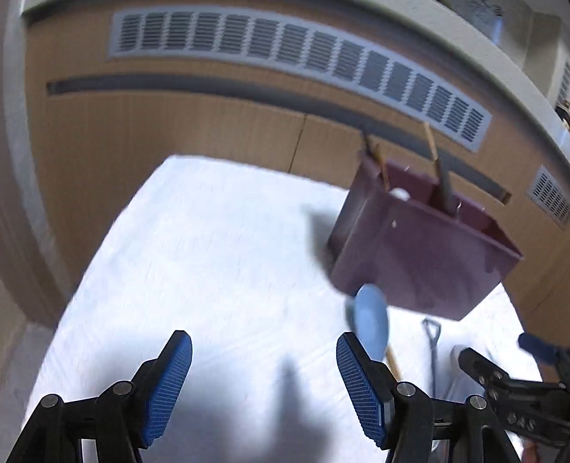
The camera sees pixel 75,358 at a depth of 0.116 m.
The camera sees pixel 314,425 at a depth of 0.133 m.
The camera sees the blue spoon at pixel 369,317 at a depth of 0.196 m.
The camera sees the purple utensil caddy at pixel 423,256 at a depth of 0.195 m.
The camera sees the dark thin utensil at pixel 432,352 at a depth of 0.202 m.
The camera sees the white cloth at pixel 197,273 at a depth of 0.202 m.
